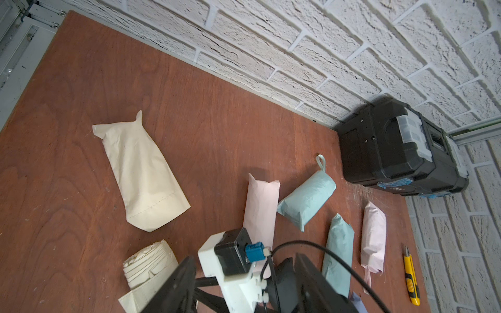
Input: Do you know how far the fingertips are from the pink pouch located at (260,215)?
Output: Approximately 24.1 centimeters.
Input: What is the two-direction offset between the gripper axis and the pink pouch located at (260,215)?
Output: Right: 2.5 centimeters / down: 14.7 centimeters.
